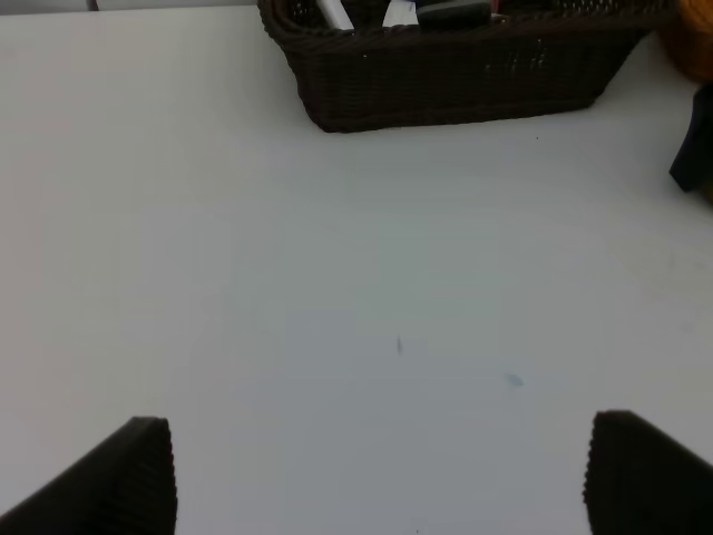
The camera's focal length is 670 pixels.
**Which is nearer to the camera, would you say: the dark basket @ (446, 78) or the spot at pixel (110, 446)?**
the spot at pixel (110, 446)

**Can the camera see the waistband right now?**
no

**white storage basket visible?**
no

